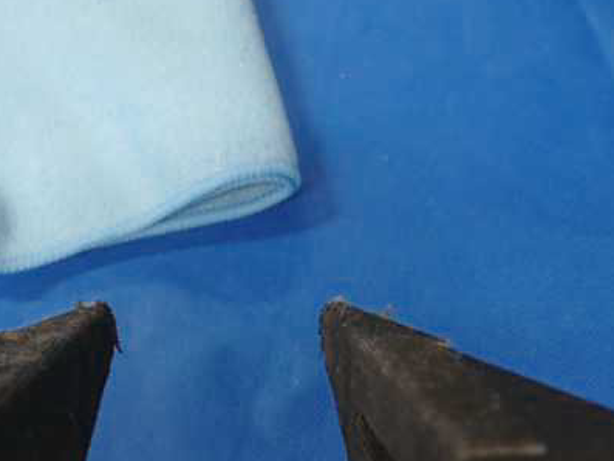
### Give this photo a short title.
Gripper approaching a folded cloth

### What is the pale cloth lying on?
The pale cloth is lying on a blue surface.

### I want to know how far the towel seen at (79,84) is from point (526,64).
16.8cm

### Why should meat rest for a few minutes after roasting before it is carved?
Resting lets the juices settle back through the meat, so less runs out when it is cut.

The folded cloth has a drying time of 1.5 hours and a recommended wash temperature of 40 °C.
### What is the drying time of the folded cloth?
The folded cloth has a drying time of 1.5 hours.

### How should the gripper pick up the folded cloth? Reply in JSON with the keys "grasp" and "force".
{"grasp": "pinch the folded edge between the two fingers", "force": "gentle but firm enough that it doesn't slip"}

